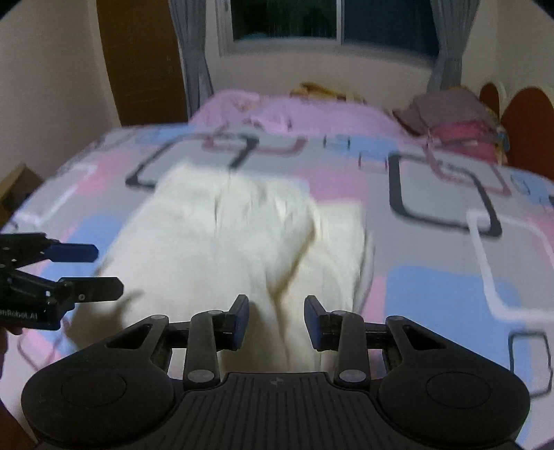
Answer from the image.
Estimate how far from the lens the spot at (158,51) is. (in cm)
Approx. 141.8 centimeters
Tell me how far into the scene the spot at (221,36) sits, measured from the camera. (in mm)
Approx. 1405 millimeters
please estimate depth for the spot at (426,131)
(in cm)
Approx. 119.5 centimeters
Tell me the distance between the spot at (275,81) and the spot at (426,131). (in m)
Approx. 1.104 meters
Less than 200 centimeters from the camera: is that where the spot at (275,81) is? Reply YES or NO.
YES
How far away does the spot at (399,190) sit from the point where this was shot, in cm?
Approx. 40.0 centimeters
